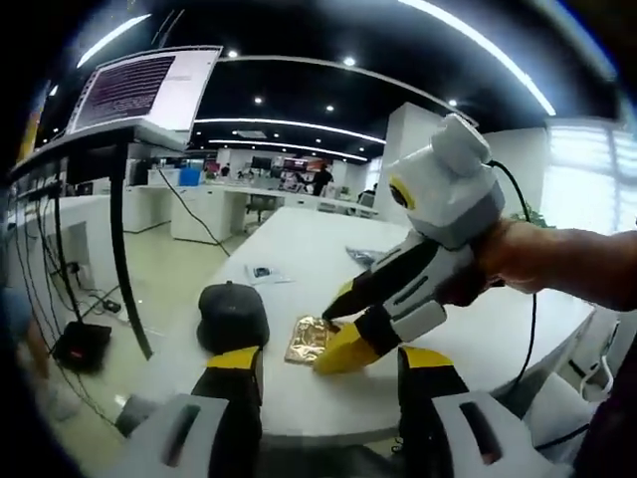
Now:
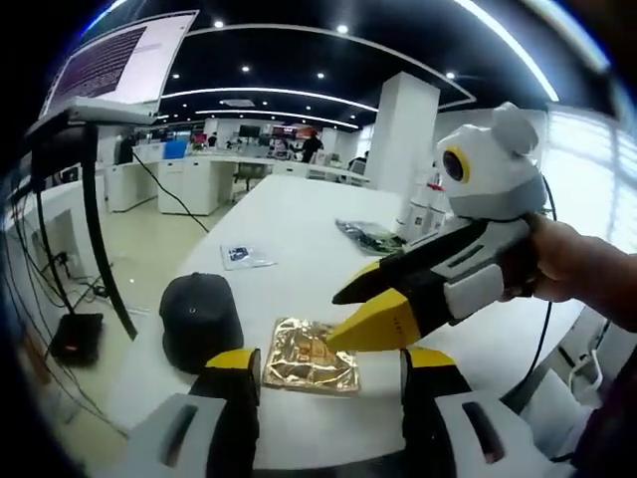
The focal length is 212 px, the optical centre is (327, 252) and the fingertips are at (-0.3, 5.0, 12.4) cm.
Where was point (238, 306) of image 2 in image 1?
[265, 309]
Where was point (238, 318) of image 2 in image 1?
[266, 317]
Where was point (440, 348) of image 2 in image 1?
[435, 347]
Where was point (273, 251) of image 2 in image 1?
[291, 272]
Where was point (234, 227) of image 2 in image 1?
[254, 251]
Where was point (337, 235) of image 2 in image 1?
[348, 260]
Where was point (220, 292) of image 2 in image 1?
[252, 297]
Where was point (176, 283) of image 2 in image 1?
[212, 288]
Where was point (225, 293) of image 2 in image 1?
[256, 298]
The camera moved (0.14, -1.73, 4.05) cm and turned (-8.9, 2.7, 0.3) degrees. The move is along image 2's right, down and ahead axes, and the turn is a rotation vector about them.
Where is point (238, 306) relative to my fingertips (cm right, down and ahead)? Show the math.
Same point in image 1: (265, 309)
Lens distortion: small
Corrected for the turn = (265, 309) rotated by (8.9, -2.7, -0.3) degrees = (256, 276)
Parallax in y = 276 - 306 = -30 px
Pixels from centre = 276 - 252 = 24 px
Depth = (focal length · move down - pixels from centre · move ahead) / parallax = (212 · (-1.73) - 24 · 4.05) / (-30) = (-366.76 - 97.2) / (-30) = -463.96 / (-30) = 15.5 cm
Right of the camera ≈ -7.1 cm
Down from the camera ≈ 4.3 cm
From the fingertips = (right, down, depth) - fingertips = (-7.1, 4.3, 15.5) - (-0.3, 5.0, 12.4) = (-6.8, -0.7, 3.1) cm
Would the fingertips close on that exact spot? no
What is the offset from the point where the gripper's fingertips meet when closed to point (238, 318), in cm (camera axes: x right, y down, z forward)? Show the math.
Same point in image 1: (266, 317)
Lens distortion: small
Corrected for the turn = (266, 317) rotated by (8.9, -2.7, -0.3) degrees = (258, 283)
Parallax in y = 283 - 318 = -35 px
Pixels from centre = 283 - 252 = 31 px
Depth = (focal length · move down - pixels from centre · move ahead) / parallax = (212 · (-1.73) - 31 · 4.05) / (-35) = (-366.76 - 125.55) / (-35) = -492.31 / (-35) = 14.1 cm
Right of the camera ≈ -6.6 cm
Down from the camera ≈ 4.8 cm
From the fingertips = (right, down, depth) - fingertips = (-6.6, 4.8, 14.1) - (-0.3, 5.0, 12.4) = (-6.3, -0.2, 1.7) cm
Would the fingertips close on that exact spot? no
